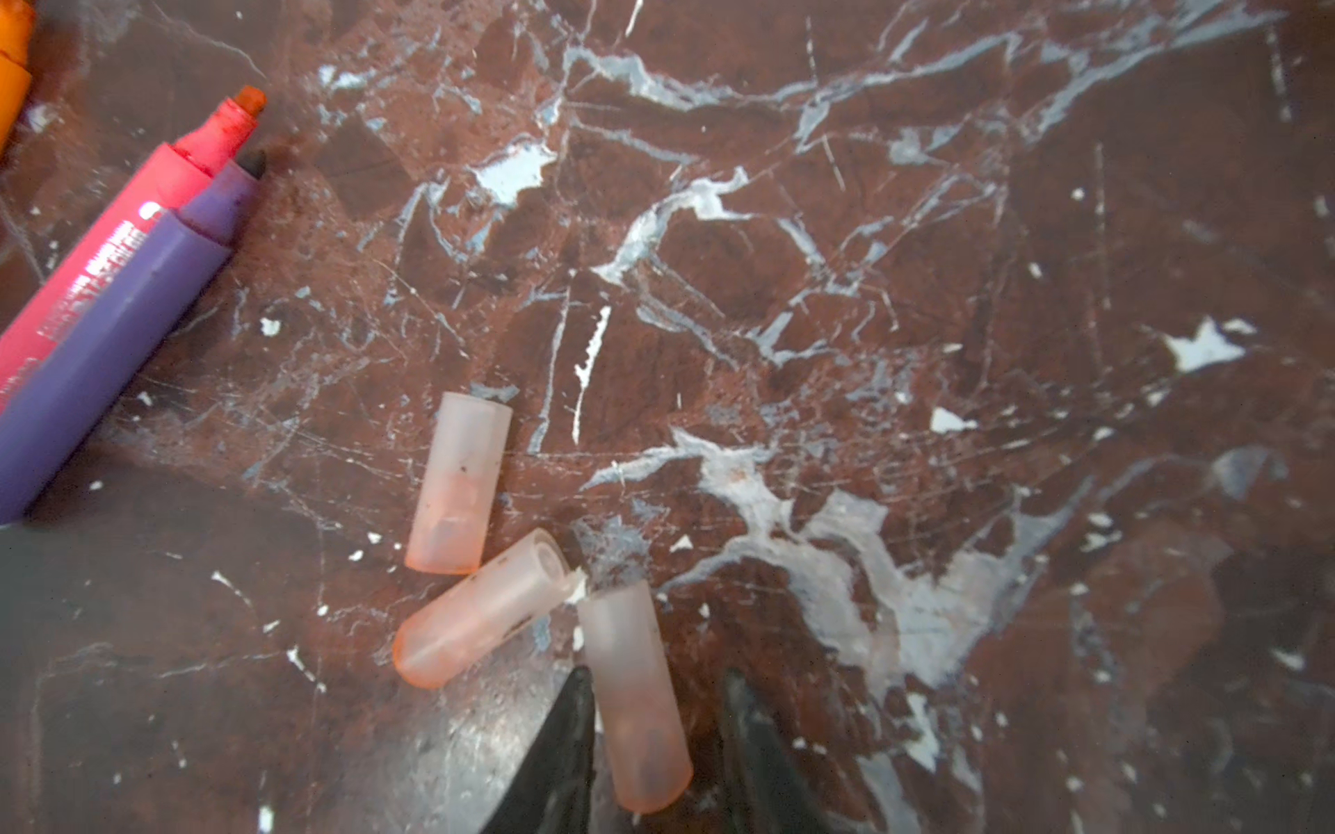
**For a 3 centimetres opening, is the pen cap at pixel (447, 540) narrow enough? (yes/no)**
yes

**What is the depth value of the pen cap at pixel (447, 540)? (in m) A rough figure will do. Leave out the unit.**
0.10

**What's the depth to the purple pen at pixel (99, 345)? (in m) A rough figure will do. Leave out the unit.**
0.12

